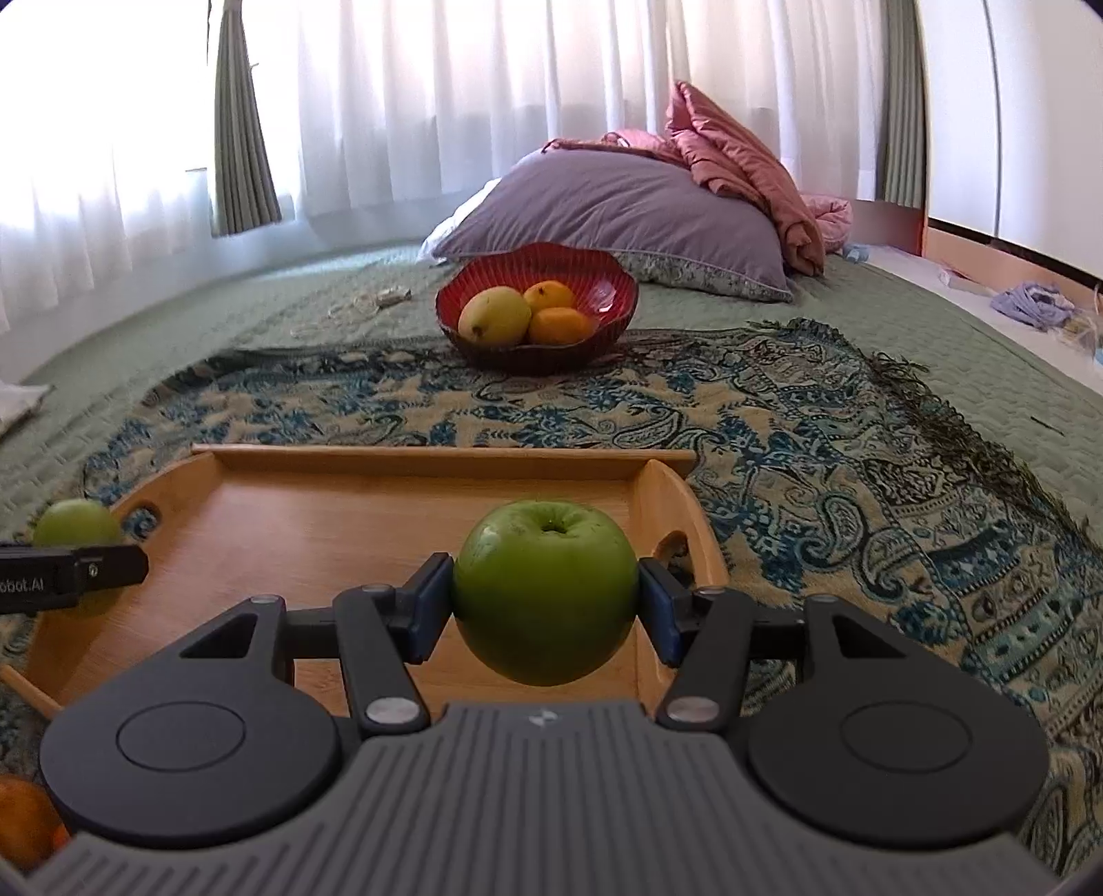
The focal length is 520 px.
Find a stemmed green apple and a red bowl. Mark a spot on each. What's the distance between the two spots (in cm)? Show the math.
Stemmed green apple: at (544, 592), depth ≈ 11.0 cm
Red bowl: at (613, 290), depth ≈ 54.4 cm
Offset across the image ≈ 20.9 cm
Depth offset = 54.4 - 11.0 = 43.4 cm
Total distance = sqrt(offset across the image^2 + depth offset^2) = sqrt(20.9^2 + 43.4^2) = 48.2 cm
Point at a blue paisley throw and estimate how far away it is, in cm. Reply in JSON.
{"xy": [827, 469], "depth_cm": 30.8}
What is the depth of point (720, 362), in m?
0.502
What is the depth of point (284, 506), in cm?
30.8
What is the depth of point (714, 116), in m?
0.932
